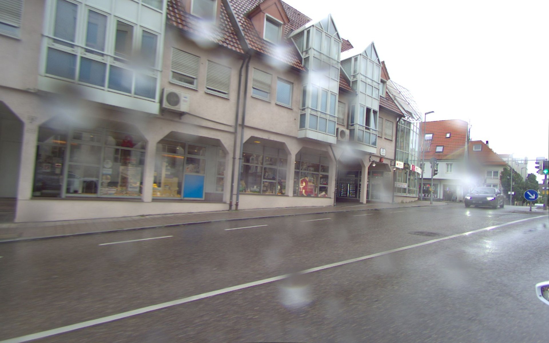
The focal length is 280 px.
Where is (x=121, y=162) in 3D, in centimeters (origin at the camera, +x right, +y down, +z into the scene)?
(-687, -47, 1249)

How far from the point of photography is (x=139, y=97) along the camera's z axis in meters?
9.04

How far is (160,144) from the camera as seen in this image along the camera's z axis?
1461cm

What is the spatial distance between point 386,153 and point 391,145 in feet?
2.75

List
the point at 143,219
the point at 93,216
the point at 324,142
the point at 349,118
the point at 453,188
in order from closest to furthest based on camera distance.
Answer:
the point at 93,216 → the point at 143,219 → the point at 324,142 → the point at 349,118 → the point at 453,188

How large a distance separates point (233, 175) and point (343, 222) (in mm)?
5127

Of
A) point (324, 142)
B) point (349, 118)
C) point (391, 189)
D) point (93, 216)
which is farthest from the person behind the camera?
point (391, 189)

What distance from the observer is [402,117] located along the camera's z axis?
21.6m

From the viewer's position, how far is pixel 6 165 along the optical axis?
10.2 meters

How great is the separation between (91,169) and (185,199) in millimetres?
5668

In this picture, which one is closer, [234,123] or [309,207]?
[234,123]

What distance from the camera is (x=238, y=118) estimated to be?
1209 cm

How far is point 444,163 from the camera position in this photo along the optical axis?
4037cm

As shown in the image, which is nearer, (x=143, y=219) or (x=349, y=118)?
(x=143, y=219)

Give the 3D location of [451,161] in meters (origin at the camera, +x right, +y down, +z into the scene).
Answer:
(24.63, -1.67, 39.67)

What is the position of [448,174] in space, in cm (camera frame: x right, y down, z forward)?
(2432, 18, 3979)

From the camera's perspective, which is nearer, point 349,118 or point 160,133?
point 160,133

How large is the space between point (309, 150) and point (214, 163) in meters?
6.67

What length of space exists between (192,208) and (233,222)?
1.91m

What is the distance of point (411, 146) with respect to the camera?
23.6 m

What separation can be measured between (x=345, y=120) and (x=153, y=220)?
38.6 ft

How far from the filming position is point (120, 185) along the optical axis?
38.6ft

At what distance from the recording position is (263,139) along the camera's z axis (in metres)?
13.9
